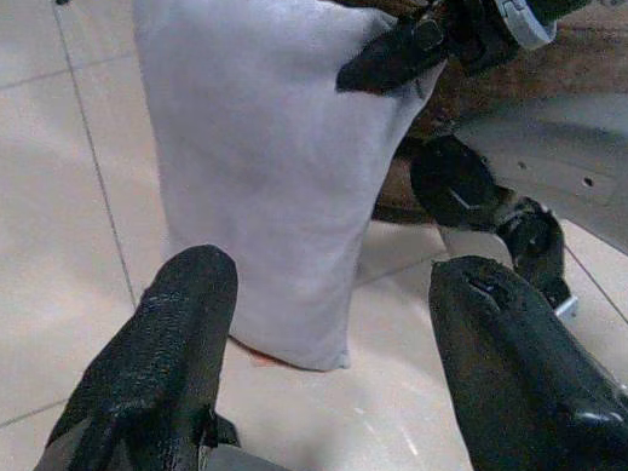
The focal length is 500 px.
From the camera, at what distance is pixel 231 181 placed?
1.445 ft

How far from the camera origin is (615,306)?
2.376ft

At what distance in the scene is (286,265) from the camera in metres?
0.468

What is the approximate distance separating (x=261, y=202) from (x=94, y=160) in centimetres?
44.2

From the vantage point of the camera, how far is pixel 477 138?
40.6 centimetres

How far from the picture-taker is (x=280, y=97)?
37.1 centimetres

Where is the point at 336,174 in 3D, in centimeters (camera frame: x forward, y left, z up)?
(38.3, -1.8, 4.7)

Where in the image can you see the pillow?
(260, 148)

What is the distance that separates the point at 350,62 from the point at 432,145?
0.448ft

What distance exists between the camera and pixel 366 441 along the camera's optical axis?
586 millimetres

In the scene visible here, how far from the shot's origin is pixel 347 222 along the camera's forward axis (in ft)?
1.371

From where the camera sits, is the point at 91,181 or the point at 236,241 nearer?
the point at 236,241

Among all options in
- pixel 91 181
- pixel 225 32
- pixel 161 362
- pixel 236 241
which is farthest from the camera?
pixel 91 181

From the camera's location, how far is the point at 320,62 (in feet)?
1.134

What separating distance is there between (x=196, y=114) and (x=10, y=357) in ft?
1.382

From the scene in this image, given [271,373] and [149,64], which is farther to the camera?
[271,373]

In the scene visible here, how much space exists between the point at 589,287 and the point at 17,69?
99.6cm

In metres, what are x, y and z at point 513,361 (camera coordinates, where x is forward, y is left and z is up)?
(0.070, -0.028, -0.018)
